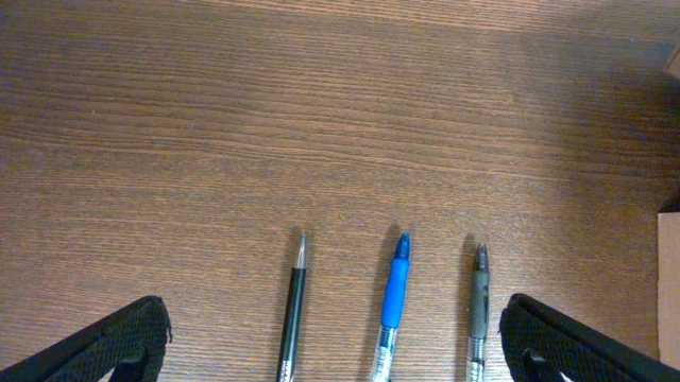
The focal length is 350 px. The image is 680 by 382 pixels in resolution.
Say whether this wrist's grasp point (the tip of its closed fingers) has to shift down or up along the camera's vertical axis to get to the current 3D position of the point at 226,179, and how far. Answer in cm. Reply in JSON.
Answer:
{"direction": "up", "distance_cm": 4.2}

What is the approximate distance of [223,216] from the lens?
0.721 ft

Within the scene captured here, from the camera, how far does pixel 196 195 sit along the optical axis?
221 mm

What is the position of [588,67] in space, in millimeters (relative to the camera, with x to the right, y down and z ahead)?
(177, -89, 244)

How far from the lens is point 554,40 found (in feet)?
0.804

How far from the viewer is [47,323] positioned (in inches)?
8.16

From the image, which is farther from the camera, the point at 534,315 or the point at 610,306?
the point at 610,306

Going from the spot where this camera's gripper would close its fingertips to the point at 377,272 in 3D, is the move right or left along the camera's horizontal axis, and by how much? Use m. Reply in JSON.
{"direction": "right", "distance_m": 0.025}

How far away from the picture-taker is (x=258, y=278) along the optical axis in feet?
0.709

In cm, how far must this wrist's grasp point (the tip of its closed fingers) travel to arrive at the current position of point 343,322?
12.9

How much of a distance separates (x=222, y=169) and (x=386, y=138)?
0.109 m

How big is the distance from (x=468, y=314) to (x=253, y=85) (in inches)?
8.07

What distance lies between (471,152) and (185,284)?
8.03 inches

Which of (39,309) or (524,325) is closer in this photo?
(524,325)

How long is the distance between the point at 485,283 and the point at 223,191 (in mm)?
175

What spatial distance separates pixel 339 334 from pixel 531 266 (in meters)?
0.132

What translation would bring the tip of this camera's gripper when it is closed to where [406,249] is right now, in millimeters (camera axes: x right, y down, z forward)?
(42, 2, 119)

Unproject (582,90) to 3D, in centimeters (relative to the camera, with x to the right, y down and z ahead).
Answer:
(17.1, -7.2, 24.1)

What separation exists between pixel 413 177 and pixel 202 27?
0.177 meters

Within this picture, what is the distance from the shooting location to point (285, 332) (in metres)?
0.209

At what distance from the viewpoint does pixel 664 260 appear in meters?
0.222

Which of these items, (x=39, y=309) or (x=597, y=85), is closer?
(x=39, y=309)

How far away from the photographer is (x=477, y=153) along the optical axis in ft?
0.762

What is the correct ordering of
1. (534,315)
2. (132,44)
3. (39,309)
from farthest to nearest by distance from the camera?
(132,44) > (39,309) > (534,315)

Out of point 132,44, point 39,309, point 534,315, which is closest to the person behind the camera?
point 534,315

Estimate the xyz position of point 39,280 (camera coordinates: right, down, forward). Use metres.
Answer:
(-0.185, 0.055, 0.210)

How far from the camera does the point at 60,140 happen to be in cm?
22.1
